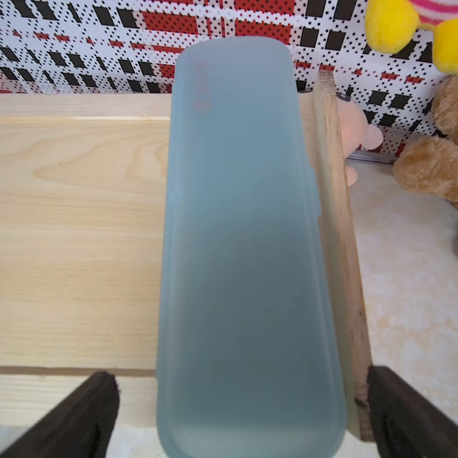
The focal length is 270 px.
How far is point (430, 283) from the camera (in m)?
0.359
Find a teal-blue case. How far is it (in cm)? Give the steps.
Location: (247, 250)
Endpoints: (162, 259), (323, 259)
Apparent size = 323 - 162 = 161 px
Physical size: about 7.8 cm
Distance from the camera = focal length * physical size / apparent size = 270 * 7.8 / 161 = 13.1 cm
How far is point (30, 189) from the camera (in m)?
0.170
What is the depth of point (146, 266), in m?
0.151
